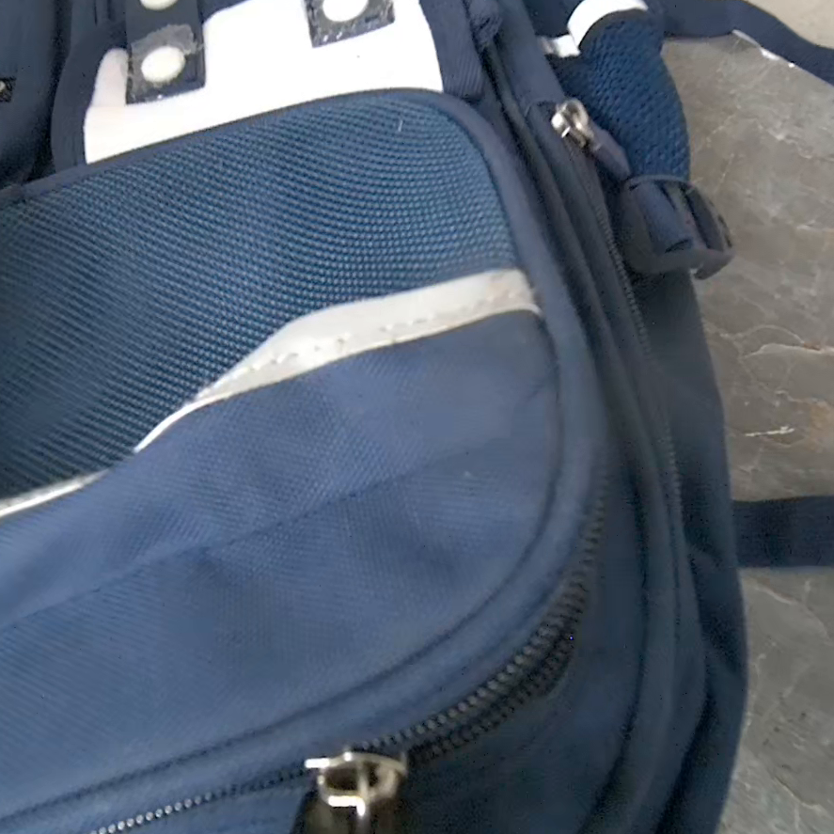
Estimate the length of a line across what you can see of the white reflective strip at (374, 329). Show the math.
Actual size ≈ 7.2 cm
Edges: (202, 389), (526, 278)
Apparent size = √((526 − 202)² + (389 − 278)²) = 342 px
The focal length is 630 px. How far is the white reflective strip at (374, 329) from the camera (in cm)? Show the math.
Distance = focal length × actual size ÷ apparent size = 630 × 7.2 ÷ 342 = 13.3 cm
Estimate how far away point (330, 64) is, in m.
0.184
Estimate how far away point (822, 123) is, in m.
0.289
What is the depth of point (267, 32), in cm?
19.8
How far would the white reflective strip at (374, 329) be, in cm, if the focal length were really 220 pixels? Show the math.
Distance = focal length × actual size ÷ apparent size = 220 × 7.2 ÷ 342 = 4.6 cm
